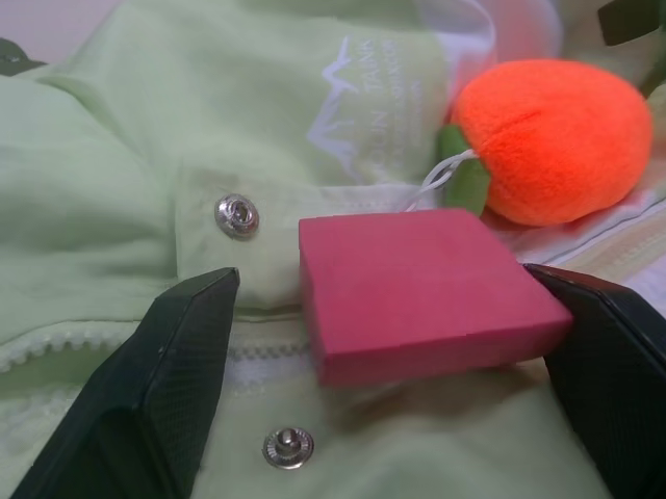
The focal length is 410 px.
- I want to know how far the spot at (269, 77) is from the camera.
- Roughly 14 cm.
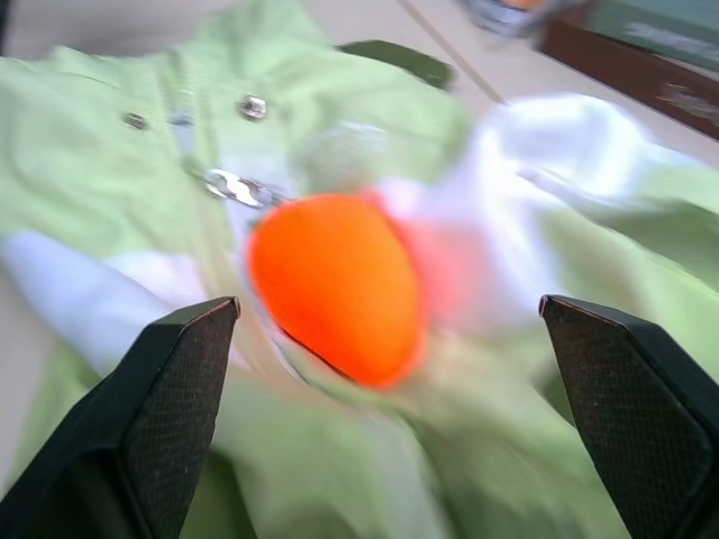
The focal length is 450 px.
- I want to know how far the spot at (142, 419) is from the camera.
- Roughly 6 cm.
